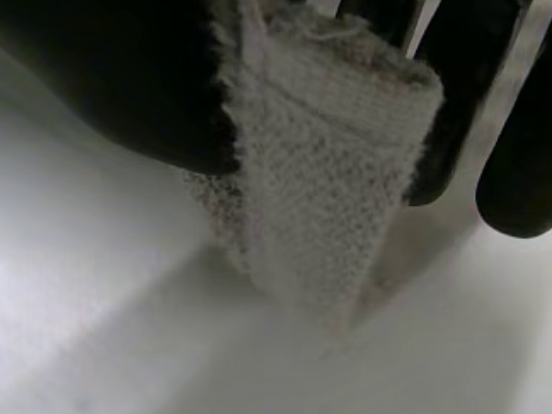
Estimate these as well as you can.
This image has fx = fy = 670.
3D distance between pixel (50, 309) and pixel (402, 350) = 0.08 m.
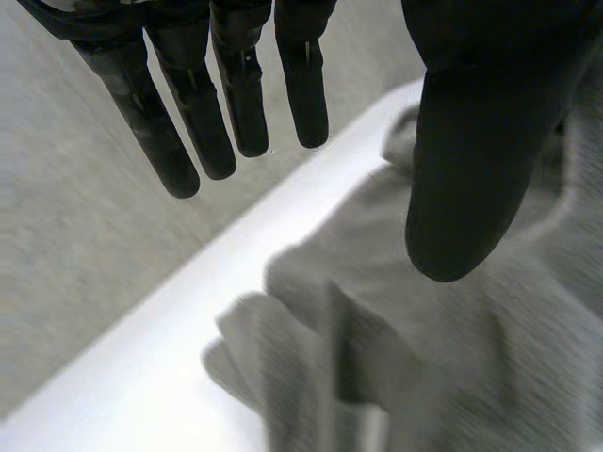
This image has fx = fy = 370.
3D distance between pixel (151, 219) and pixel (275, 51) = 0.47 m.
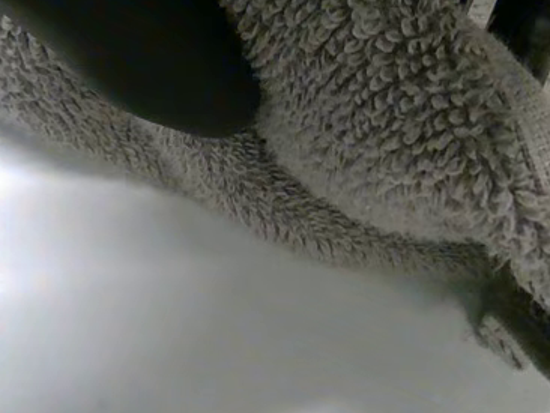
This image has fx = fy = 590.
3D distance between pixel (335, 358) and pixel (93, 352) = 0.06 m.
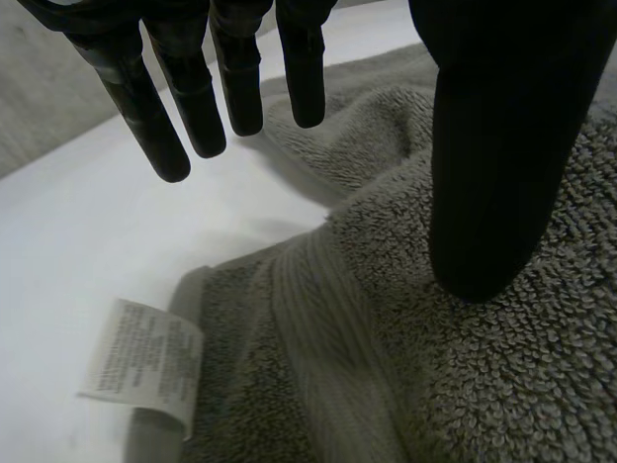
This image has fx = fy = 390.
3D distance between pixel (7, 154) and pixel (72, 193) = 0.24 m.
